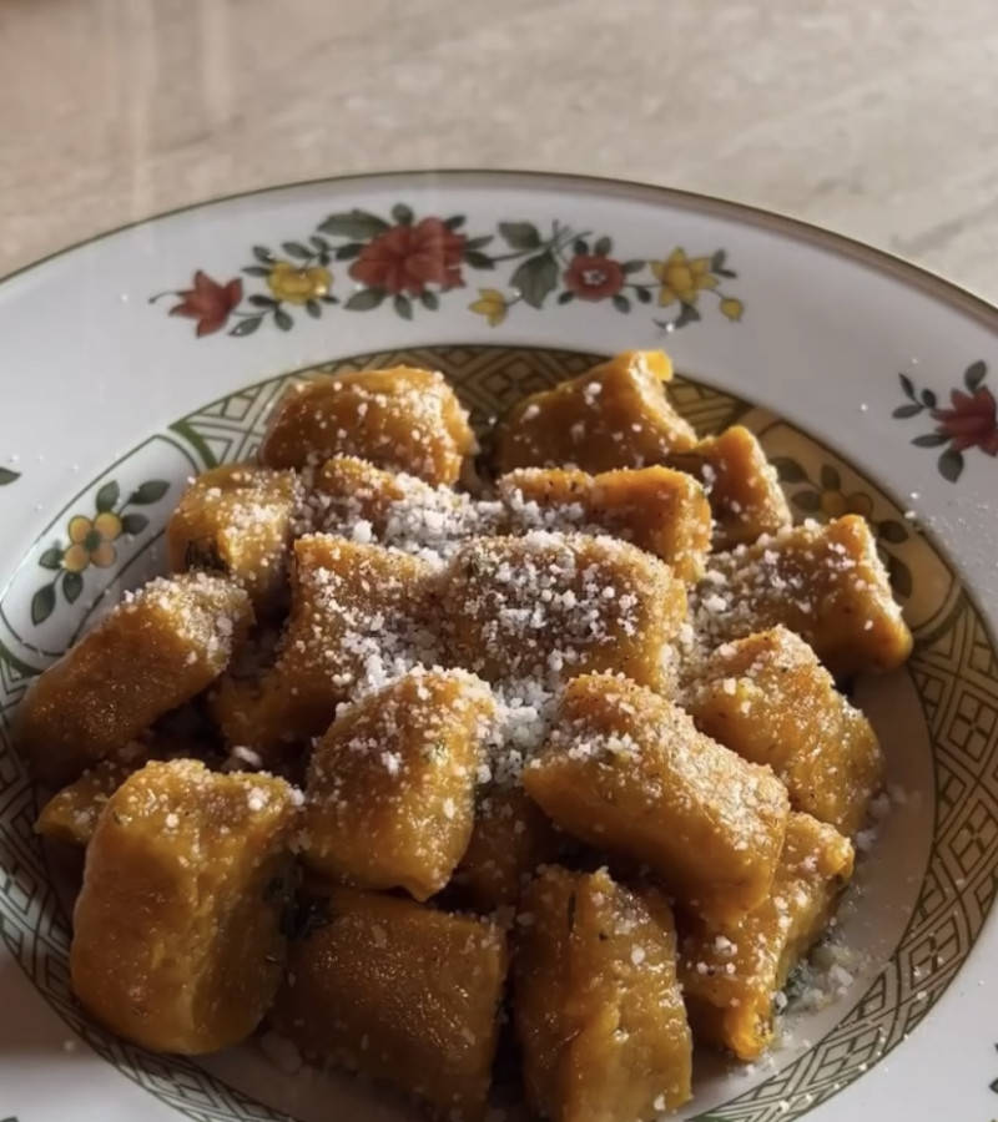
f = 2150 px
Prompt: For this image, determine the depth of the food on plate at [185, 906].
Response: It's about 29 centimeters away.

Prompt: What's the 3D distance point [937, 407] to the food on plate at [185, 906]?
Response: 15 centimeters

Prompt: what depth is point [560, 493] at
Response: Approximately 34 centimeters.

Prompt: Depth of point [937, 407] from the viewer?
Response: About 36 centimeters from the camera.

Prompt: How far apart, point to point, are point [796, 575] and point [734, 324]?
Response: Best guess: 6 centimeters.

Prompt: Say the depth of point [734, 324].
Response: The depth is 38 centimeters.

